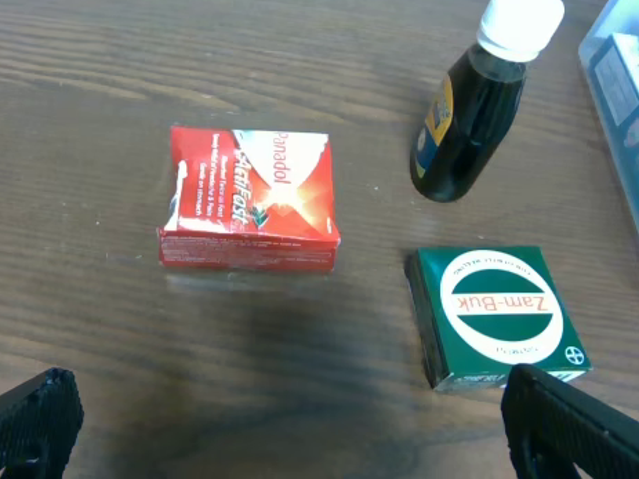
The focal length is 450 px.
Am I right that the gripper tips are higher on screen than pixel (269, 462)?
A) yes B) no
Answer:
A) yes
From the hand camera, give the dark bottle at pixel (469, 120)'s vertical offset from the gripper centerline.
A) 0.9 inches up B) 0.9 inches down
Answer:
A) 0.9 inches up
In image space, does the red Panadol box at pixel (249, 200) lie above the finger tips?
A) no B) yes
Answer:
B) yes
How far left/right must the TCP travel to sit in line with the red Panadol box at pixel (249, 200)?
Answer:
0.6 inches left
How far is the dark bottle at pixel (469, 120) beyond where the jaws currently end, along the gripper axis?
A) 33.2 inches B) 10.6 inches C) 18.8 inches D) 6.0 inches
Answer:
D) 6.0 inches
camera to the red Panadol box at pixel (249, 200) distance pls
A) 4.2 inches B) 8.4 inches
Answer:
B) 8.4 inches
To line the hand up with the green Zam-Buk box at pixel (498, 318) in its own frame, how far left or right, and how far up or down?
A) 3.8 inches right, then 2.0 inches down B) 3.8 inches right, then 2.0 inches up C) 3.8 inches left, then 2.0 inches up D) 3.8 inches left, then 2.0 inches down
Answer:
A) 3.8 inches right, then 2.0 inches down
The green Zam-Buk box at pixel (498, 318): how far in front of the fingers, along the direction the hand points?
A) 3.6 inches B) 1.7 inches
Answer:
A) 3.6 inches
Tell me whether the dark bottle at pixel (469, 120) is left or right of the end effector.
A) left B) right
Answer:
B) right
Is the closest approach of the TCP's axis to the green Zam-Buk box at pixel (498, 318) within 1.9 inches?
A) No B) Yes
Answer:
A) No
